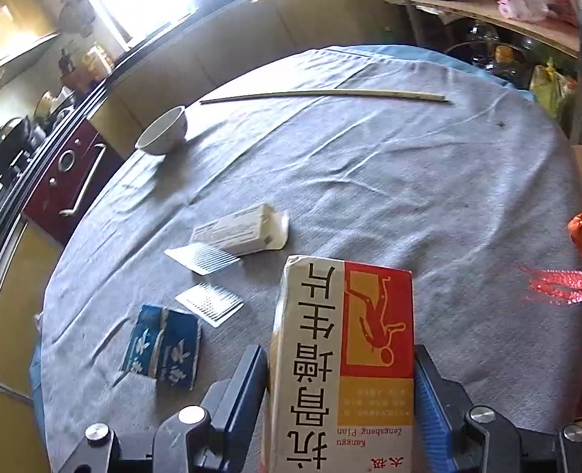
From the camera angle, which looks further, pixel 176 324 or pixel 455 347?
pixel 176 324

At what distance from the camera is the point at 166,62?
4.371ft

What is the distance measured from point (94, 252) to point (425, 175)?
21.74 inches

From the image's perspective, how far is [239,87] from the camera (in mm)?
670

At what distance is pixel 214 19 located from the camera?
1.250m

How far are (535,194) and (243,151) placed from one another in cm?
38.4

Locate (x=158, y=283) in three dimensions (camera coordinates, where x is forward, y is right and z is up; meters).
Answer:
(0.379, -0.164, -0.054)

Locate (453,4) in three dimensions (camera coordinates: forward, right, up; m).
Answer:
(0.649, 0.407, 0.652)

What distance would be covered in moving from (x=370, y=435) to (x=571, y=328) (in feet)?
0.590

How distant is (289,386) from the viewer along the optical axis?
0.300ft

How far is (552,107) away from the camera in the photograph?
539 millimetres

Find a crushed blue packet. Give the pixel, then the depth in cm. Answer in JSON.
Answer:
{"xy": [163, 351], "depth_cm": 26.2}

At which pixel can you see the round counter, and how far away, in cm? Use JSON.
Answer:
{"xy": [439, 201], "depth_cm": 27.1}

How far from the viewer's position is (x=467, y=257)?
0.743ft

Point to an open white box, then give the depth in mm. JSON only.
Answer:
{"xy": [240, 233], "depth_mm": 330}

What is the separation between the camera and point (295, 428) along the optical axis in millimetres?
85

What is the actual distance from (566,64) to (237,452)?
883 millimetres

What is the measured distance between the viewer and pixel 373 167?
331mm

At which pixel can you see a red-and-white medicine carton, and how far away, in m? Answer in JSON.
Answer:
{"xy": [340, 377], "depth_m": 0.094}

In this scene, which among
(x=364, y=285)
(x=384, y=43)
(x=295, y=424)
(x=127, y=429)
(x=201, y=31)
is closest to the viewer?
(x=295, y=424)

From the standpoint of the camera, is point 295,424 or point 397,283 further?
point 397,283
